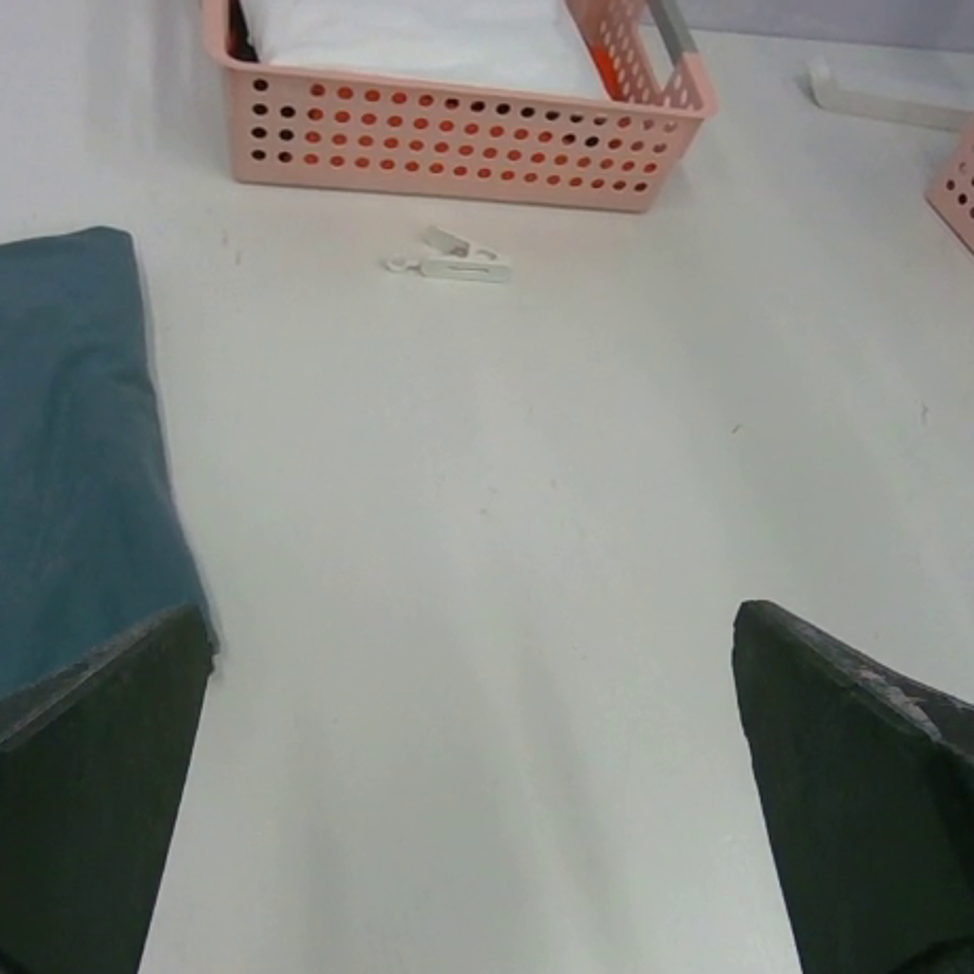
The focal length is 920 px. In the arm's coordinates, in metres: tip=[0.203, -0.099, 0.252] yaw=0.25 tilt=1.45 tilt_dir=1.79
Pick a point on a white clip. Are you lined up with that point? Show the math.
White clip: pixel (463, 263)
Going straight down, the gripper lands at: (341, 891)
Error right in the picture ~ 0.044 m
Error up in the picture ~ 0.339 m
Picture right, in the arm's axes = (cos(yaw), sin(yaw)) = (cos(0.25), sin(0.25)) = (0.969, 0.247)
Picture up, in the arm's axes = (-sin(yaw), cos(yaw)) = (-0.247, 0.969)
Move = error right * picture right + error up * picture up = 0.044 * (0.969, 0.247) + 0.339 * (-0.247, 0.969) = (-0.041, 0.339) m
Target = tip + move = (0.203, -0.099) + (-0.041, 0.339) = (0.162, 0.240) m
Distance to move = sqrt((-0.041)**2 + 0.339**2) = 0.341 m
Lined up (within 0.02 m)? 0.341 >= 0.02, so no
